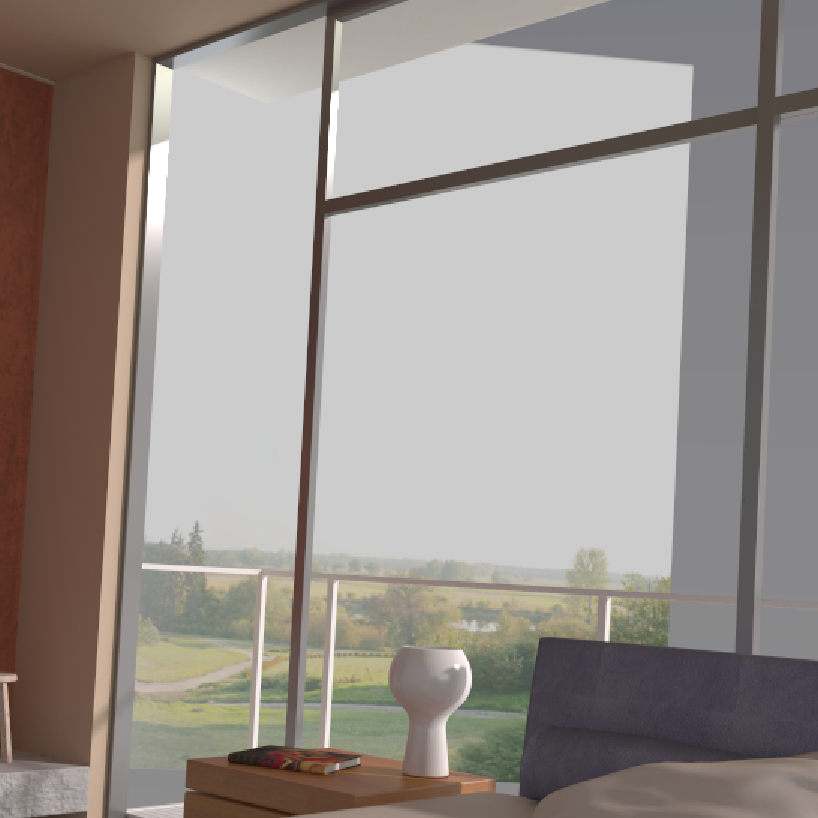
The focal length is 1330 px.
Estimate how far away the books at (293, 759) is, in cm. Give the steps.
Edge pixels: (227, 756), (359, 762)
Real span: about 36.0 cm
Apparent span = sqrt((359 - 227)^2 + (762 - 756)^2) = 132 px
Depth = focal length * real span / apparent span = 1330 * 36.0 / 132 = 362.7 cm
